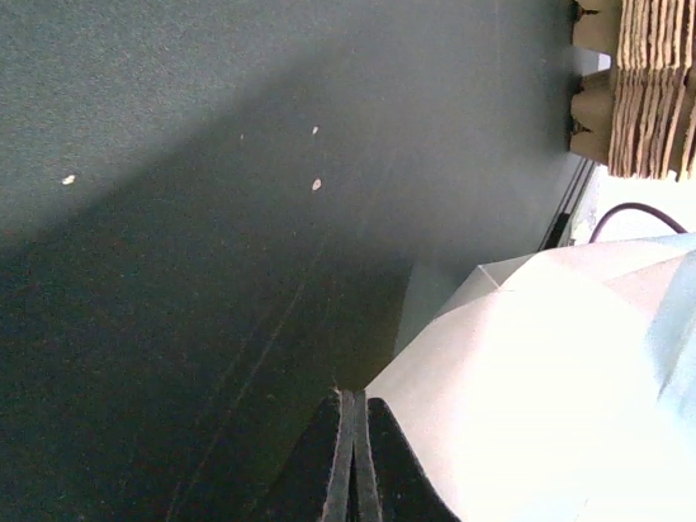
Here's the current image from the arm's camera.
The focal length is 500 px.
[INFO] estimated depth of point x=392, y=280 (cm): 22.0
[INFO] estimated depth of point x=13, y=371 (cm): 9.5
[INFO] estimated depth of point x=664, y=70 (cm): 39.1
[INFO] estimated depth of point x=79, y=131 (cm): 9.6
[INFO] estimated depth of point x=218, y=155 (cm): 12.6
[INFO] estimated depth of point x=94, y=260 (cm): 10.4
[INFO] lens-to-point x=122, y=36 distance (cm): 10.0
